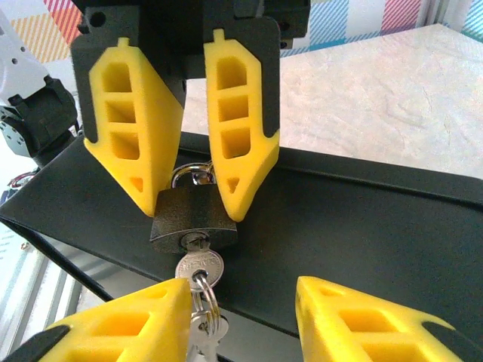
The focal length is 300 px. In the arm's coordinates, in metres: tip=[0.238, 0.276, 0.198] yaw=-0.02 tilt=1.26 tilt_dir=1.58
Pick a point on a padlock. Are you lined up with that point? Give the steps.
Padlock: pixel (190, 215)
Going straight down, the gripper lands at: (247, 314)
Gap right in the image: about -0.020 m
Gap up in the image: about 0.029 m
Image right, in the arm's axes = (cos(yaw), sin(yaw)) = (cos(-0.02), sin(-0.02)) = (1.000, -0.020)
Image up, in the arm's axes = (-sin(yaw), cos(yaw)) = (0.020, 1.000)
Move = gap right * image right + gap up * image up = -0.020 * (1.000, -0.020) + 0.029 * (0.020, 1.000) = (-0.019, 0.029) m
Goal = tip + move = (0.238, 0.276) + (-0.019, 0.029) = (0.219, 0.305) m
Distance to move = sqrt((-0.019)^2 + 0.029^2) = 0.035 m
Lined up (within 0.02 m)? 0.035 >= 0.02, so no
